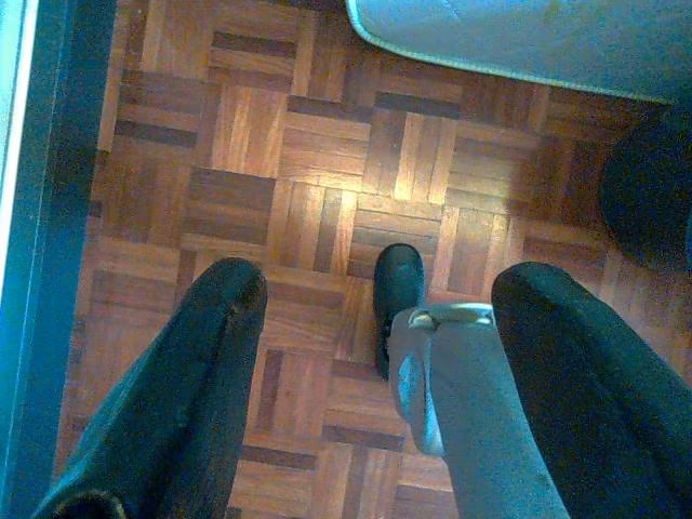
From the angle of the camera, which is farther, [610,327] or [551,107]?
[551,107]

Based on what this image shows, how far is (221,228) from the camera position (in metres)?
0.649

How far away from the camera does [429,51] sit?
0.578 metres

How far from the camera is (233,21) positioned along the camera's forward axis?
63.3 centimetres

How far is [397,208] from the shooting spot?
64.9cm

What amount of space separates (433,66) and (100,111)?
0.495 metres

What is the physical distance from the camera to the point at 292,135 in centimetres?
64.2

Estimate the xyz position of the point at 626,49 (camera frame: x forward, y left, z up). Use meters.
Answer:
(0.490, -0.305, 0.232)

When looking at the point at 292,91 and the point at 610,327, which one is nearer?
the point at 610,327

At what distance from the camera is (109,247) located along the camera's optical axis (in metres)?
0.650

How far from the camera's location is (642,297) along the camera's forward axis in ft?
2.154

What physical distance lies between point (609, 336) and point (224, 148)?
64.3 centimetres

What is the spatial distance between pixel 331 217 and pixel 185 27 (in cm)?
35.2

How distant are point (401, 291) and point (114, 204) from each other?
446mm

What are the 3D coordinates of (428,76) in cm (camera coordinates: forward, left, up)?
(63.2, -10.7, 25.9)

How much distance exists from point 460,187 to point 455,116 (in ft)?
0.340

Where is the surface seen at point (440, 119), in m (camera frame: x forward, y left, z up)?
(0.639, -0.125, 0.199)

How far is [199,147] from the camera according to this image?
25.35 inches

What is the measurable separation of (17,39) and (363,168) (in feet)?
1.512

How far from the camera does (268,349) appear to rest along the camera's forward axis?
2.158 ft
